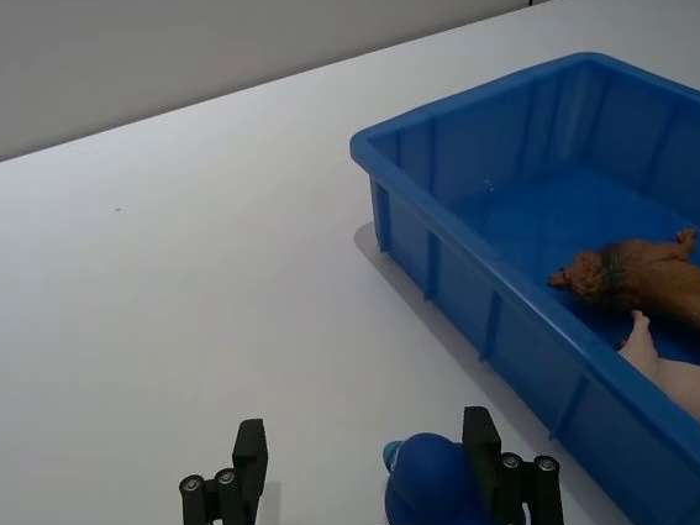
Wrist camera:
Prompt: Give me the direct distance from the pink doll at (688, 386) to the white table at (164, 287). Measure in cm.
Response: 26.3cm

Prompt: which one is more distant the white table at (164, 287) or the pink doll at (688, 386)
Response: the white table

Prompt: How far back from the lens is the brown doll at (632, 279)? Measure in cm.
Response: 22.0cm

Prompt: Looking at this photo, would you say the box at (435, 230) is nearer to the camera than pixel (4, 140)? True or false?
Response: true

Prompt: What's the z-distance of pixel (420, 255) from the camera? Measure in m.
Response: 0.250m

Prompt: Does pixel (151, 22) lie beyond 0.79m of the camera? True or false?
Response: false

